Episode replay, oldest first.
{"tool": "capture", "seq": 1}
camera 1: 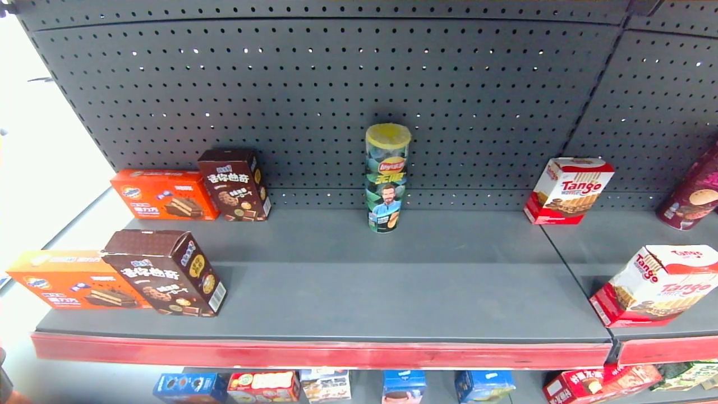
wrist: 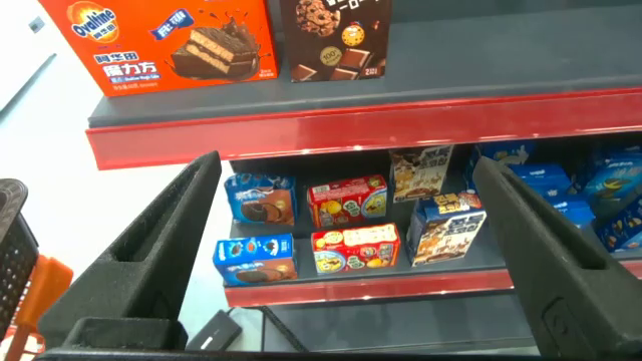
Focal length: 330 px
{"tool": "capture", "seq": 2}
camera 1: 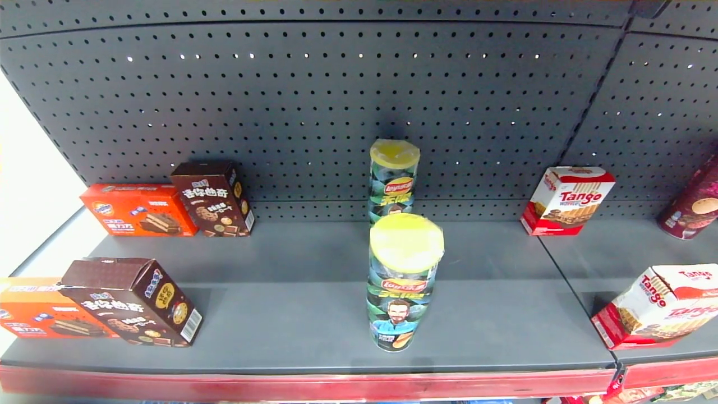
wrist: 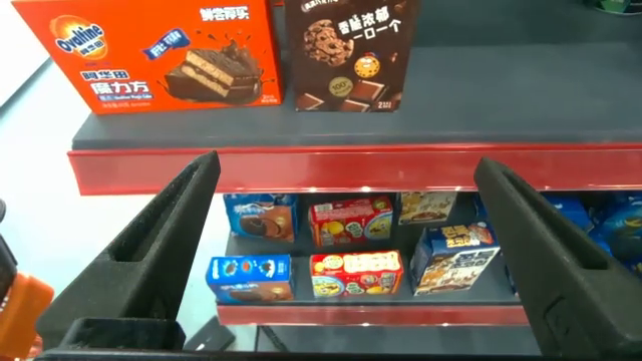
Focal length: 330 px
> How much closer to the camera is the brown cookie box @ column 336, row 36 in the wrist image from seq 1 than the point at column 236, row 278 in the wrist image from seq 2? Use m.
0.256 meters
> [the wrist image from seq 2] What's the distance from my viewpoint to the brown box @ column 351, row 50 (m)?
roughly 0.227 meters
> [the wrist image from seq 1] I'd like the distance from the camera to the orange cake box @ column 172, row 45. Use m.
roughly 0.274 meters
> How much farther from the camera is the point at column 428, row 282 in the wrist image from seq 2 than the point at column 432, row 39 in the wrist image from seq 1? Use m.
0.190 meters
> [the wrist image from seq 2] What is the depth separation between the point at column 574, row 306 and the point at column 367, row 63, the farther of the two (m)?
roughly 0.158 meters
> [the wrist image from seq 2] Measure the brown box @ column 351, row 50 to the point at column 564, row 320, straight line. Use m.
roughly 0.195 meters
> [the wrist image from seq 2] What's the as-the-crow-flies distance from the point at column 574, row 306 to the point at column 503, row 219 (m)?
roughly 0.035 meters
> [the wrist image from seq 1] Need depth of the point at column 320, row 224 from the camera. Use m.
roughly 0.643 meters
